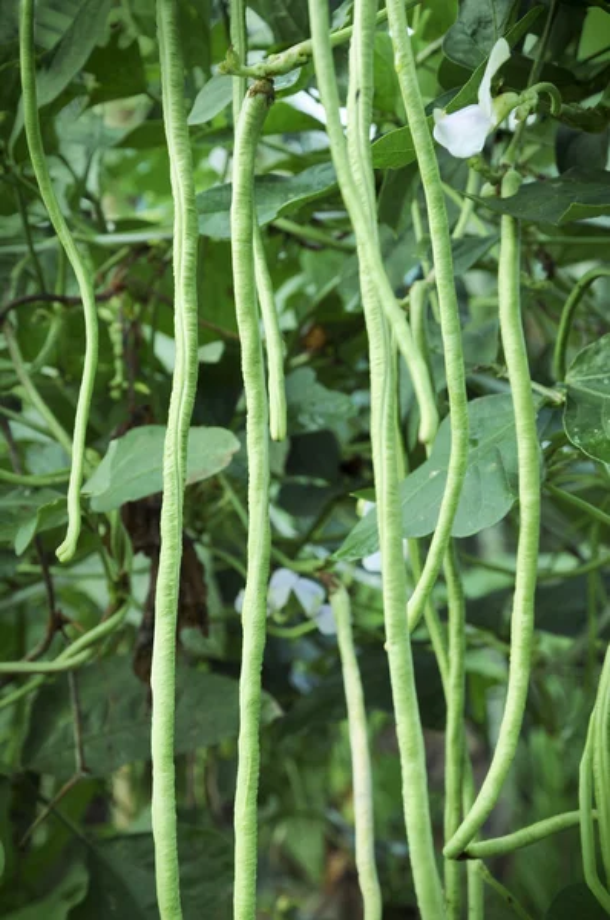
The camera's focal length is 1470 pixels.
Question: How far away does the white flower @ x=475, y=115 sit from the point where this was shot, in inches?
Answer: 19.7 inches.

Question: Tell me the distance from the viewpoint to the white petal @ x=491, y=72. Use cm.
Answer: 49.5 centimeters.

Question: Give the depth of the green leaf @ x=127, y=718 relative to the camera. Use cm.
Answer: 71.5 centimeters.

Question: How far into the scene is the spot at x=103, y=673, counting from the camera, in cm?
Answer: 73.4 centimeters.

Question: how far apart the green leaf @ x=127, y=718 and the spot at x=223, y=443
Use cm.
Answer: 18.6 centimeters.

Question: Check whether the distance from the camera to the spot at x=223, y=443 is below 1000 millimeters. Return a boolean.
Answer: True

